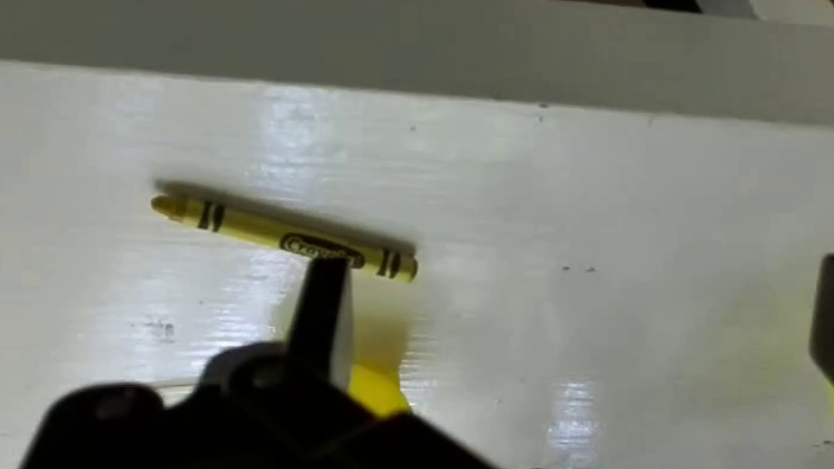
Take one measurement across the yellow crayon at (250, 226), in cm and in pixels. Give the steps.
True span ~ 8.8 cm
Endpoints: (151, 200), (417, 271)
Span in the image = sqrt((417 - 151)**2 + (271 - 200)**2) = 275 px
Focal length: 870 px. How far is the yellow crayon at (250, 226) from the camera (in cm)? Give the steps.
Depth = focal length * true span / span in the image = 870 * 8.8 / 275 = 27.8 cm
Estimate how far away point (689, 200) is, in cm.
28.5
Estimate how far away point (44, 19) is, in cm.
23.9
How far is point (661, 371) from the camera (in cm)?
35.5
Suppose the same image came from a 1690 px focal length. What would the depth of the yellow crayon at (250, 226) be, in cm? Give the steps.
Depth = focal length * true span / span in the image = 1690 * 8.8 / 275 = 54.1 cm
